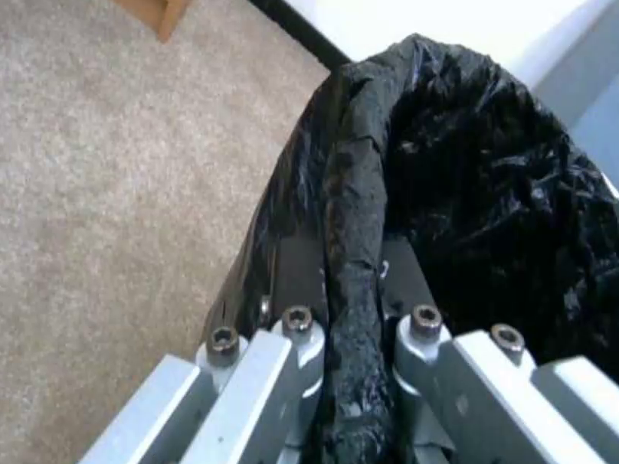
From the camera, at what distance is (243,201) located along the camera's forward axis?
1.829ft

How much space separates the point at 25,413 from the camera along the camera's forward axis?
295 mm

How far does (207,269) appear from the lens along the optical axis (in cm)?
46.4

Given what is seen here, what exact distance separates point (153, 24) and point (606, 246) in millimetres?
644

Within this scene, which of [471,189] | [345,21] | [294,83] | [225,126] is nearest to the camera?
[471,189]

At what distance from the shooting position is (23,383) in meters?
0.303

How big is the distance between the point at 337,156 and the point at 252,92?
62.2 centimetres

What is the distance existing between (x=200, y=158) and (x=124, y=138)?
10.5 cm

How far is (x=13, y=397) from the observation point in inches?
11.64

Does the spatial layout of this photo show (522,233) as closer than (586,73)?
Yes

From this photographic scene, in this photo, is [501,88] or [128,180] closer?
[501,88]

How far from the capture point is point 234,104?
66.0cm

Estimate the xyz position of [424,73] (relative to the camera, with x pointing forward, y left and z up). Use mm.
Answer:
(169, -52, 54)

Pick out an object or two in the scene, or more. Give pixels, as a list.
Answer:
- black liner [354, 288]

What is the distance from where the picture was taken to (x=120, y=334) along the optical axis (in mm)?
366

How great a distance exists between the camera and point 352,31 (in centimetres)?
92.8

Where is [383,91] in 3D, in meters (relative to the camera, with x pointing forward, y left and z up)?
(0.148, -0.029, 0.042)

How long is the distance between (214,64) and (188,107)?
5.03 inches
